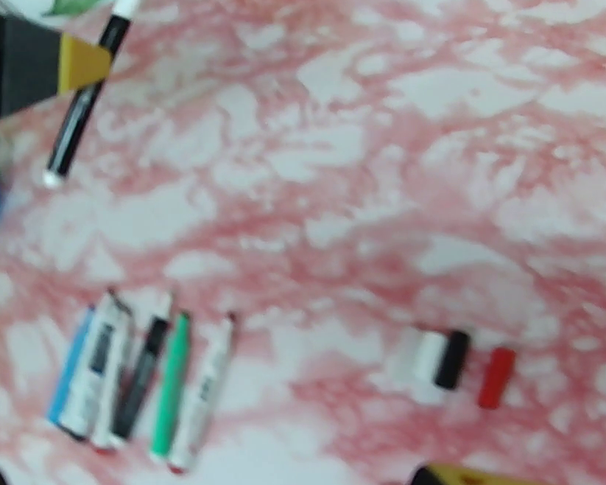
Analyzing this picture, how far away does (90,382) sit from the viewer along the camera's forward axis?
1.232ft

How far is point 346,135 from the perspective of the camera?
1.350 feet

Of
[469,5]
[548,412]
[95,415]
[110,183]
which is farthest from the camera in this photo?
[110,183]

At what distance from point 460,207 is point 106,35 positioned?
10.45 inches

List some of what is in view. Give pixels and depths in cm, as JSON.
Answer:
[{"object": "loose red cap", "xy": [496, 377], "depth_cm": 28.2}]

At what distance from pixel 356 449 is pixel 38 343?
1.078 feet

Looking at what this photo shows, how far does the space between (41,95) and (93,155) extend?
12.88 inches

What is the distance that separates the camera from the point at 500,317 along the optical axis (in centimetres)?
30.9

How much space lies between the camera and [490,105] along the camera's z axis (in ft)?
1.24

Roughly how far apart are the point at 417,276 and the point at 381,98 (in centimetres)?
16.7

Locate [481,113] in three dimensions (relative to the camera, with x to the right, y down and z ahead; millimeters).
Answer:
(152, -106, 376)

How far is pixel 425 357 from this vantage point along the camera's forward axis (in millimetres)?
305

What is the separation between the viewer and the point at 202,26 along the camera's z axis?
55.4 cm

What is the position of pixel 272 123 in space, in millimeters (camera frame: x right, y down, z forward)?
(-26, -109, 446)

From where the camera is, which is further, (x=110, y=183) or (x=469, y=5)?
(x=110, y=183)

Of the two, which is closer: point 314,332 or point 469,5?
point 314,332

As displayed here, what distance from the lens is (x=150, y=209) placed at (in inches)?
17.82

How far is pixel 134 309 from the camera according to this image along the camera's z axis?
1.346 ft
